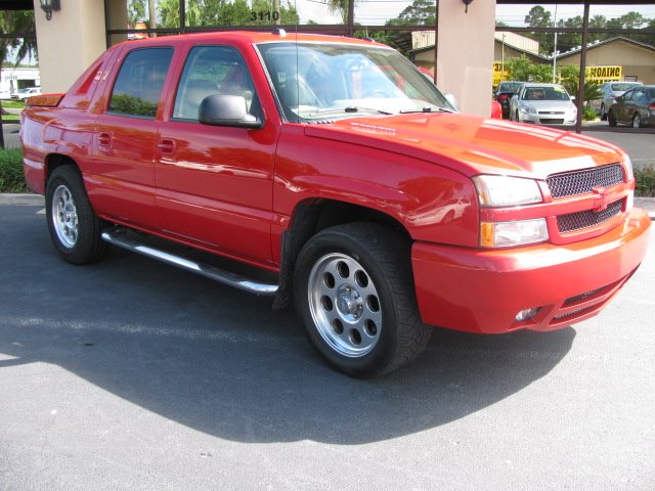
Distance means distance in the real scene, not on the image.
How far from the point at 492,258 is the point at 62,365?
8.38ft

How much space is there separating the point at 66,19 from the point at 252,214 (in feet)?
29.3

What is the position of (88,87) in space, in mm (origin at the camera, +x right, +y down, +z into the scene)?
(-1980, -1310, 5812)

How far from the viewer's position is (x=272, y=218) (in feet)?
13.6

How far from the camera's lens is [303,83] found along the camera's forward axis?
4.29 meters

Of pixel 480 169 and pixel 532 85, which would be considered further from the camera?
pixel 532 85

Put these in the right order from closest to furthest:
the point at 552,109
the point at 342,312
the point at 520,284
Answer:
the point at 520,284
the point at 342,312
the point at 552,109

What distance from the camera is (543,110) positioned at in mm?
19094

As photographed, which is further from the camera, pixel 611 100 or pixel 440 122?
pixel 611 100

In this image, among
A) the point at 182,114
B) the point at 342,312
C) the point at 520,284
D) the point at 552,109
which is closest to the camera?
the point at 520,284

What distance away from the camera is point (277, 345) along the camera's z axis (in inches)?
174

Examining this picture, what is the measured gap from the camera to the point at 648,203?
28.8ft

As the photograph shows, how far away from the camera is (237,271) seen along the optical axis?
5957mm

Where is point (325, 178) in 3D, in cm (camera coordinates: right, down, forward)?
(-1, -36, 375)

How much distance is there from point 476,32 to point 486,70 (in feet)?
1.89

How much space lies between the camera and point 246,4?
39.0ft

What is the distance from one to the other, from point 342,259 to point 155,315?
1805 millimetres

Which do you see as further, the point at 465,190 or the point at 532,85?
the point at 532,85

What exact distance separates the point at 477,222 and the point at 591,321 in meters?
2.03

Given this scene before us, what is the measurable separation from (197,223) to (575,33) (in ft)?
31.7

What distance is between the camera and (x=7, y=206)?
9.23 meters

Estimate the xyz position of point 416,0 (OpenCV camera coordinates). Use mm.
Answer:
(1423, -3941, 11281)

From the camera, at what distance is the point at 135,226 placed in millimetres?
5500
